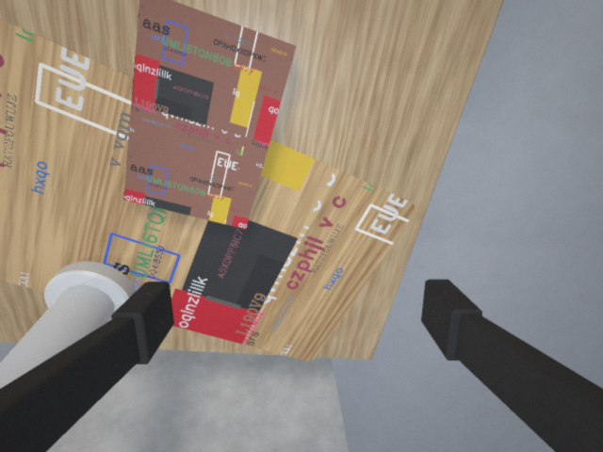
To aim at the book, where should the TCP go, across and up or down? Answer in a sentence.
Move 8.1 centimeters left and 8.1 centimeters up to align with the book.
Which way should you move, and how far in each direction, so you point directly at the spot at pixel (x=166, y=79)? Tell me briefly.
The move is 10.6 centimeters left and 10.5 centimeters up.
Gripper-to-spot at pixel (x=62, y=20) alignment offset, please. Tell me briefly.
Go 18.3 centimeters left and 14.8 centimeters up.
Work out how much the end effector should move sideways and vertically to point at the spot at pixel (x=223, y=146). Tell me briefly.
6.6 centimeters left and 5.2 centimeters up, roughly.
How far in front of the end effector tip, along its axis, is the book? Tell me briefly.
18.3 centimeters ahead.
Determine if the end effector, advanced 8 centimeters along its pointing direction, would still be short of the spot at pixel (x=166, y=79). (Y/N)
Y
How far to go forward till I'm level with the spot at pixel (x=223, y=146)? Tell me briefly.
19.1 centimeters from the fingertips.
